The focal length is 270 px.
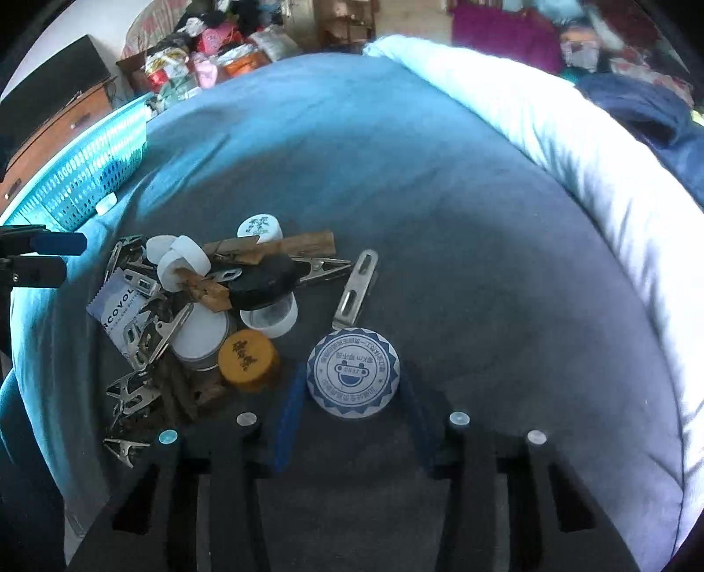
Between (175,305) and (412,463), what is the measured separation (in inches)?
6.09

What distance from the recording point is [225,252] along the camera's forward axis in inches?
5.77

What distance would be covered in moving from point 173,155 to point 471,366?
1.469 feet

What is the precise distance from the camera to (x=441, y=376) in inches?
4.79

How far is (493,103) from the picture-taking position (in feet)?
0.924

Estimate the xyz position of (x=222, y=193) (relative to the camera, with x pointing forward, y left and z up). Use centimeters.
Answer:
(22.2, 12.0, 9.8)

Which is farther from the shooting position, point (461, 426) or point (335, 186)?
point (335, 186)

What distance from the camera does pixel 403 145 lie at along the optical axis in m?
0.254

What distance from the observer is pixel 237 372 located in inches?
4.41

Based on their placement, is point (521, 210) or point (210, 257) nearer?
point (210, 257)

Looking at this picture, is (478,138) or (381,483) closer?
(381,483)

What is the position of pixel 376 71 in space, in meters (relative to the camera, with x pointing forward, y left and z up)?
(0.526, -0.069, 0.591)

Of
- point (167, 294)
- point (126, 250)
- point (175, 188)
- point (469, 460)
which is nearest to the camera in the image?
point (469, 460)

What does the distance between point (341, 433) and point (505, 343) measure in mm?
97

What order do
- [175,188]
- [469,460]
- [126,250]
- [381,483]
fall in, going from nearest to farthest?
[469,460] → [381,483] → [126,250] → [175,188]

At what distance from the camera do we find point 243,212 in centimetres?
20.1

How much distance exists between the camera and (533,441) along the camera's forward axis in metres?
0.059

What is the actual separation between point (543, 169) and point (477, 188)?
0.439 feet

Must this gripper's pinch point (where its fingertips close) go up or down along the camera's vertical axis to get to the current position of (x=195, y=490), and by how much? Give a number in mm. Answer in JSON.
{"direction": "down", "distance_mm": 20}

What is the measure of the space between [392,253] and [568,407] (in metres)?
0.143

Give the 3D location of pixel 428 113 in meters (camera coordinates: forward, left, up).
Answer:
(0.319, -0.114, 0.270)

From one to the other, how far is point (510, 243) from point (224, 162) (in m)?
0.302

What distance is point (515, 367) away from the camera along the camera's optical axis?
120 millimetres

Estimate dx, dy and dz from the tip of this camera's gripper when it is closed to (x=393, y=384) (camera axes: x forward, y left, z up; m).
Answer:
(-0.016, -0.017, -0.002)

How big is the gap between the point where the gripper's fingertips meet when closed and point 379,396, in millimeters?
22

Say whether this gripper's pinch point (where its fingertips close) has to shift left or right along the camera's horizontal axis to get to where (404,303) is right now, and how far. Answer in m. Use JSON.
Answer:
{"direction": "right", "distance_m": 0.028}

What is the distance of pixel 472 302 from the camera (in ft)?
0.473
